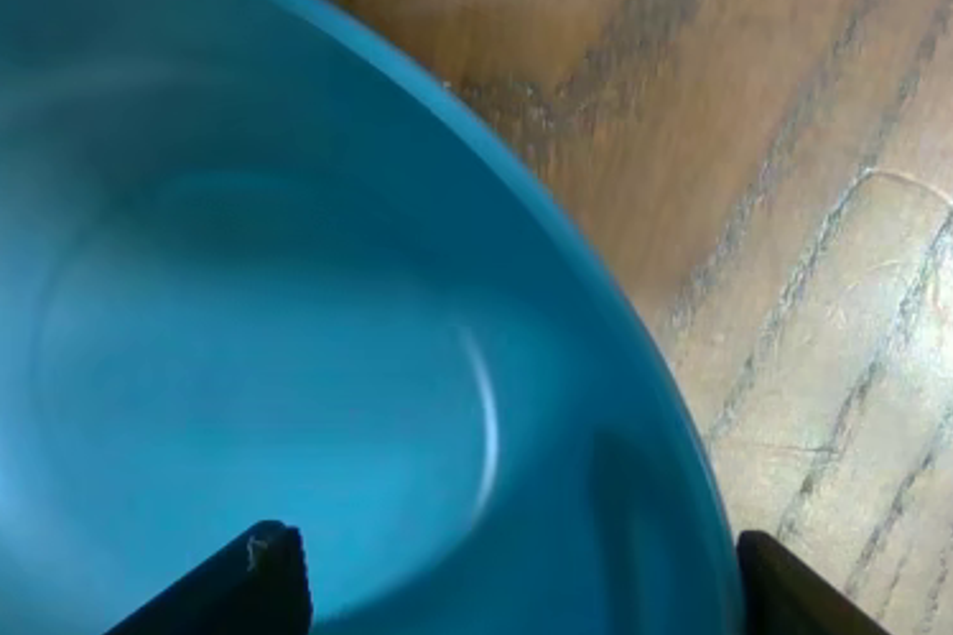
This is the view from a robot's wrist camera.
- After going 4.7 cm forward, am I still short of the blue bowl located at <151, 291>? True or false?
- true
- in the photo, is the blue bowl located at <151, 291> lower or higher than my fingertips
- Higher.
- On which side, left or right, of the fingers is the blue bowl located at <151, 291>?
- Left.
